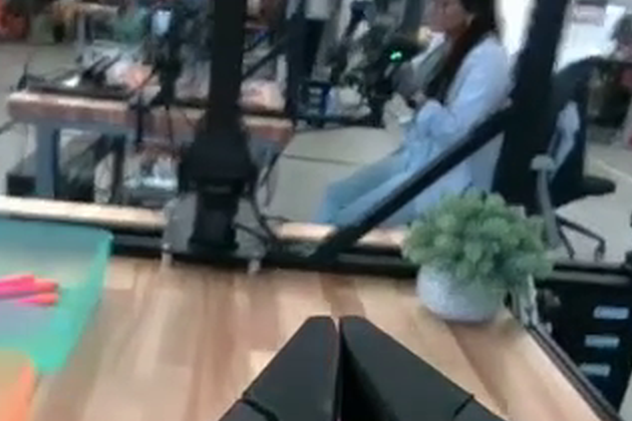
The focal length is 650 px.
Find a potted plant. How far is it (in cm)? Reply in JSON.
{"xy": [476, 243], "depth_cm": 68.7}
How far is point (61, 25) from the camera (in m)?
4.591
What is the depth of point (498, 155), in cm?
80.0
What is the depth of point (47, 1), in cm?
453.8
